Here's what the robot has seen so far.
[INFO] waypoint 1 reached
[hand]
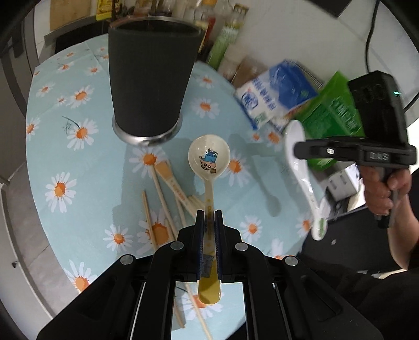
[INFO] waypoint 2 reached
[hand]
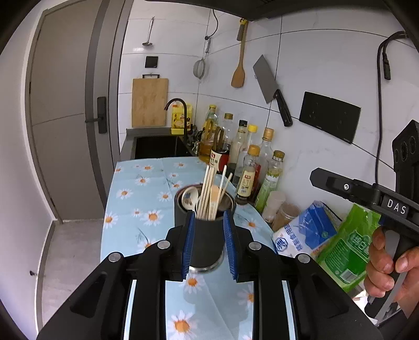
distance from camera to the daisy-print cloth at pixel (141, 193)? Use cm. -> 51.5
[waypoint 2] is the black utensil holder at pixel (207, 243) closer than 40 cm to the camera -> Yes
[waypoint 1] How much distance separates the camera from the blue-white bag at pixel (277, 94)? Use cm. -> 29.5
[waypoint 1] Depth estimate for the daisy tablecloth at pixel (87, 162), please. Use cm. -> 18.6
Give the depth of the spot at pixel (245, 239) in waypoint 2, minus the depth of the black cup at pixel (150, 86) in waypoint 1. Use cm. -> -5.3
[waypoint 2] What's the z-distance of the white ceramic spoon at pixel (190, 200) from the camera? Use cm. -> 31.6
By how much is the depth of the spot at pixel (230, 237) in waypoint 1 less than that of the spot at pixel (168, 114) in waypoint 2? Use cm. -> 103.0
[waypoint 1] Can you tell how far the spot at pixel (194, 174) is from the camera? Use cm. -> 23.5
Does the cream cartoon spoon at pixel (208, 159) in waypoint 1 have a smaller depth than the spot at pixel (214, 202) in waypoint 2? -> Yes
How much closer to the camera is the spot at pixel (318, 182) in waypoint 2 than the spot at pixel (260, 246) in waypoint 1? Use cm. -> 9.2
